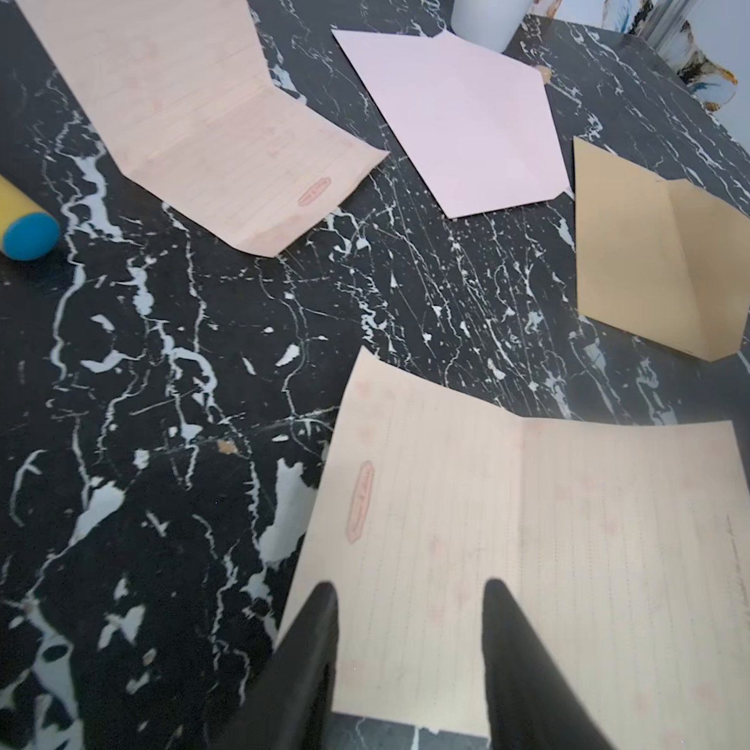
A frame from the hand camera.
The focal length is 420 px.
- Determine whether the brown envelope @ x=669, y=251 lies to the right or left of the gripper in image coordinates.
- Right
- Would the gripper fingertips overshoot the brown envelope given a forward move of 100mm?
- No
